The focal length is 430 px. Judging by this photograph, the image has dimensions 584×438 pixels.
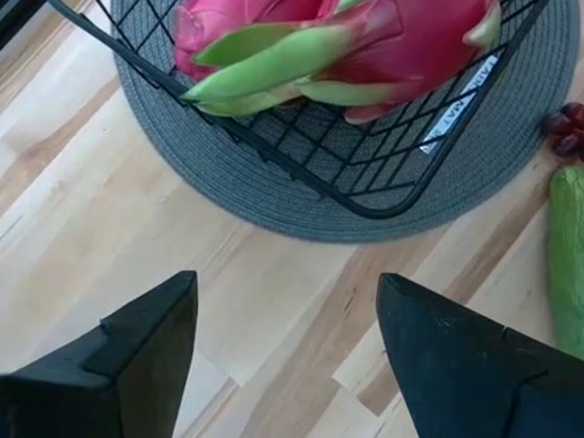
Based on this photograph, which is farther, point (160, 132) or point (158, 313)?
point (160, 132)

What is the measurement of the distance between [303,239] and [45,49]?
0.254 m

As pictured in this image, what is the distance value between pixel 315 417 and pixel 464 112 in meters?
0.225

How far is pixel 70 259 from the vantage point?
30.6cm

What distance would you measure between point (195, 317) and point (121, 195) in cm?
24.2

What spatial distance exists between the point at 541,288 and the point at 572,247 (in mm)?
40

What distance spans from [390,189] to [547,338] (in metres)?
0.156

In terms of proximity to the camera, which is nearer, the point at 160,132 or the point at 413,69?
the point at 413,69

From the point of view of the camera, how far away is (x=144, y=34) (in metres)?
0.328

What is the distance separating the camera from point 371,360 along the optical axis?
0.313 metres

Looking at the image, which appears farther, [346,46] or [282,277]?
[282,277]

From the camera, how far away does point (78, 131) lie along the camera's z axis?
1.042 ft

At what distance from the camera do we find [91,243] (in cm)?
30.9

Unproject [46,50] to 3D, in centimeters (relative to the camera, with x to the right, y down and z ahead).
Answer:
(-19.6, -13.4, 32.3)

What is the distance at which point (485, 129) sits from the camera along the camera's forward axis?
1.110 feet

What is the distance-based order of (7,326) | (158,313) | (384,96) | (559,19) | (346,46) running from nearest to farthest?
(158,313) → (346,46) → (384,96) → (7,326) → (559,19)

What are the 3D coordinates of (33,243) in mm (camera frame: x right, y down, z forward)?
(-195, 18, 305)

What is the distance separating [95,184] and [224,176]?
0.099m

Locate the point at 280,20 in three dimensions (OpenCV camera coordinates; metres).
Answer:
(-0.007, -0.116, 0.248)

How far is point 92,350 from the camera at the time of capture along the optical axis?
2.47 inches

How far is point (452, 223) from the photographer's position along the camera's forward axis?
1.081 feet

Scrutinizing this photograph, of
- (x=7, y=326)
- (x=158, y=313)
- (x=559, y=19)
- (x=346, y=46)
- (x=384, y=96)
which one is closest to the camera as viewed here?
(x=158, y=313)

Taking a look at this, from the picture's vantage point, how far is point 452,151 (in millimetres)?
334
